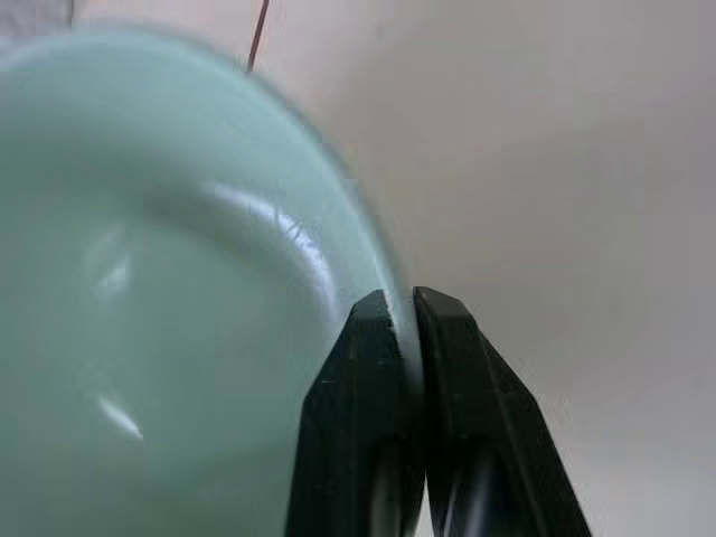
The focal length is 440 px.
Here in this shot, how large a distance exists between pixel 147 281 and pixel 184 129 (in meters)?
0.056

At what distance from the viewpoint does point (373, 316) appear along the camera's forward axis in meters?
0.074

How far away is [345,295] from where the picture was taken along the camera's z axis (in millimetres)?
111

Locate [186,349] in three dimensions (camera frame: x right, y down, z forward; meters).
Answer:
(-0.051, 0.023, 0.130)

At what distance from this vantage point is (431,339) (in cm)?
6.9

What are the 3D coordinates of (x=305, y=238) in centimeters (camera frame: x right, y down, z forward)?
(-1.3, -0.8, 11.4)

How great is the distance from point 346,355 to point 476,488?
0.085ft

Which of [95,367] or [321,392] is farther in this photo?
[95,367]

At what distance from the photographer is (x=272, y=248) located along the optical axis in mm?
118

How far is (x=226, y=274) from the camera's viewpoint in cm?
12.5

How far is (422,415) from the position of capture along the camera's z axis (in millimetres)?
70

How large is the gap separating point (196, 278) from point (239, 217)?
0.025 meters

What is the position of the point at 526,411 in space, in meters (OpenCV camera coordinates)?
(0.024, 0.020, 0.063)

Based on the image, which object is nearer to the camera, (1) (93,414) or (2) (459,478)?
(2) (459,478)

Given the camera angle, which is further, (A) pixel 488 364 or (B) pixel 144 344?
(B) pixel 144 344

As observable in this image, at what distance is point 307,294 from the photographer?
117 mm

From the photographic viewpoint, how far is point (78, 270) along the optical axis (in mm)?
136

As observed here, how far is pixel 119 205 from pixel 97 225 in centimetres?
1.1

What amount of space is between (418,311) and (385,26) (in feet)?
0.414

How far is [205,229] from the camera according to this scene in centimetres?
12.3
